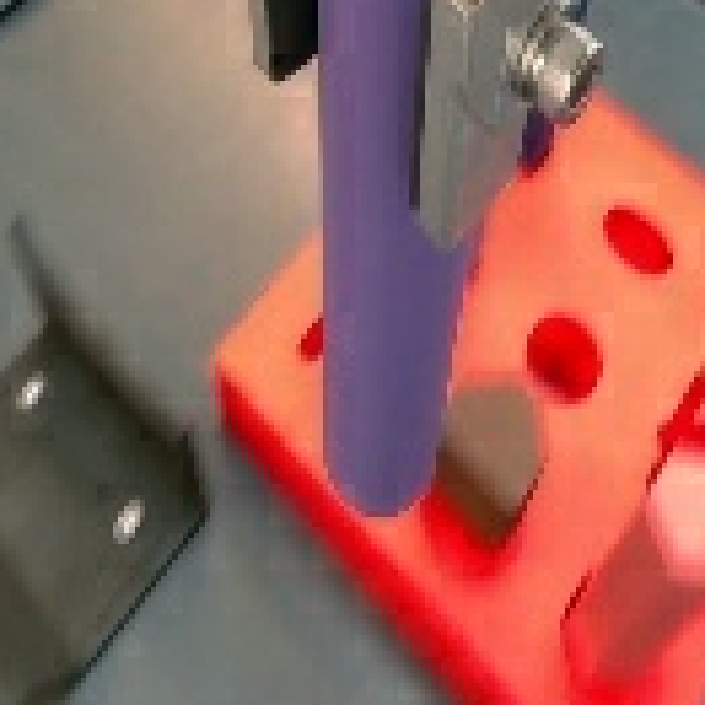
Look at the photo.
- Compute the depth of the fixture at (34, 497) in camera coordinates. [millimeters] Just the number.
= 410
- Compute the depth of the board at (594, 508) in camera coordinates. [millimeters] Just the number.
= 371
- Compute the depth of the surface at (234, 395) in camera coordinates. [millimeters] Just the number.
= 398
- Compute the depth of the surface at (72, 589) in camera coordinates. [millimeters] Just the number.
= 394
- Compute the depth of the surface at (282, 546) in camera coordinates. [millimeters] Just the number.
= 412
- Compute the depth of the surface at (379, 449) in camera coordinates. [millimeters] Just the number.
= 208
